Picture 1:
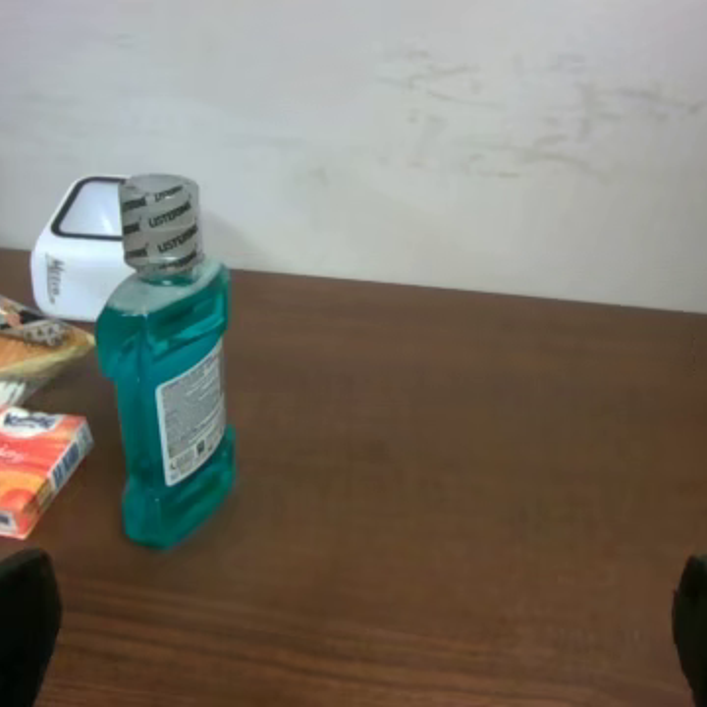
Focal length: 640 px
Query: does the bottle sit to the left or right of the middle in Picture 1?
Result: left
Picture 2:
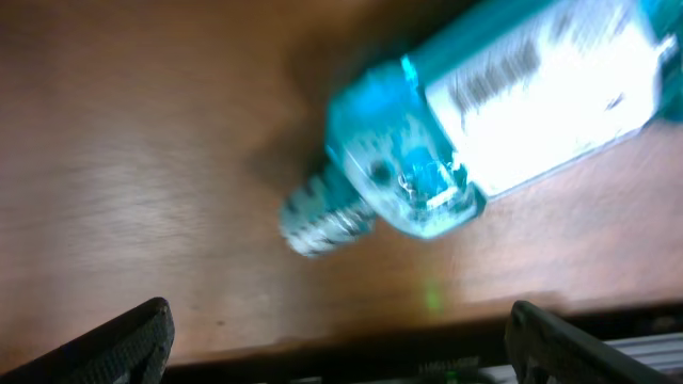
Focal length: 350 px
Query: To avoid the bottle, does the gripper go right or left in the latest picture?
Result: left
